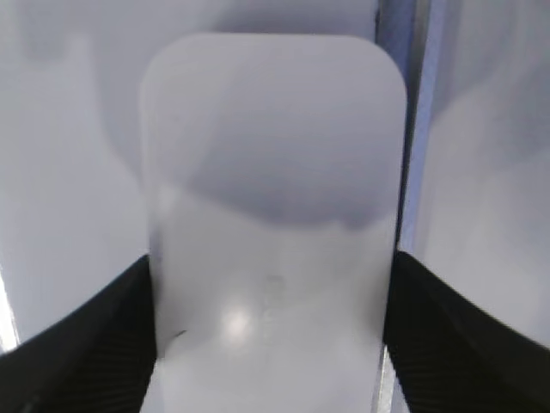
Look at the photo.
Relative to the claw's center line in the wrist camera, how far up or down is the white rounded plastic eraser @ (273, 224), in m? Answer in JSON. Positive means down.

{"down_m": -0.026}

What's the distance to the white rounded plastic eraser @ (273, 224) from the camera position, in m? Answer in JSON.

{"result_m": 0.096}

